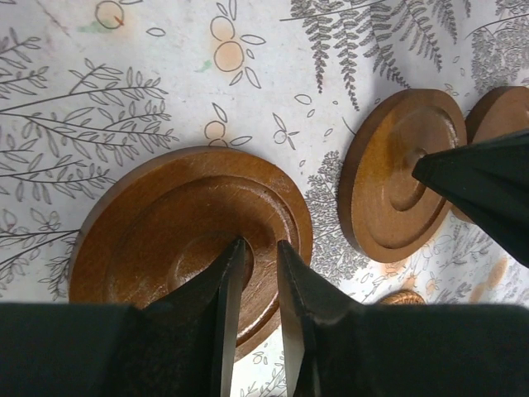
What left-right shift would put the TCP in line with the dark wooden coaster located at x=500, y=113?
Something like 17.3 cm right.
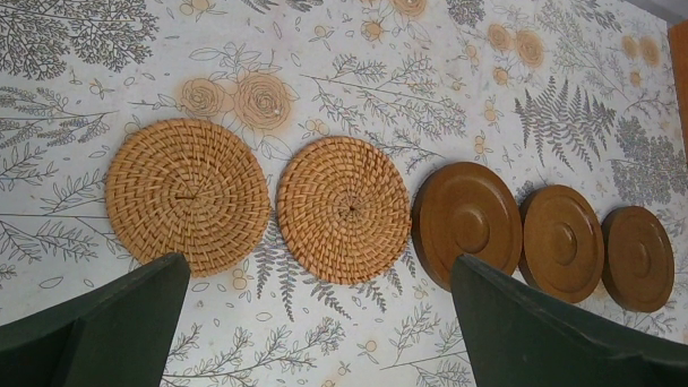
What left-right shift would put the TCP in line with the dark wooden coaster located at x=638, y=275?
Something like 32.1 cm right.
